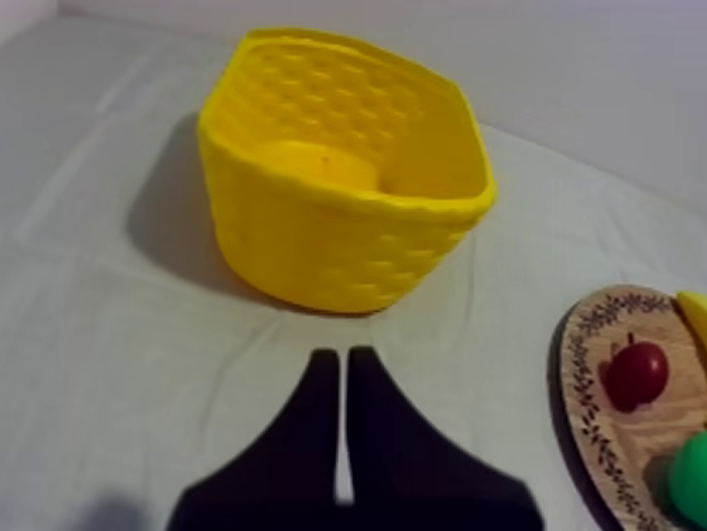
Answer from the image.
If a slot were just wide enough for the red fruit at pixel (637, 374) to pass through, could the yellow basket at pixel (333, 164) pass through it too?
A) yes B) no

B

If a camera's view just spans the red fruit at pixel (637, 374), would the yellow basket at pixel (333, 164) at that same distance fit inside it too?
A) no B) yes

A

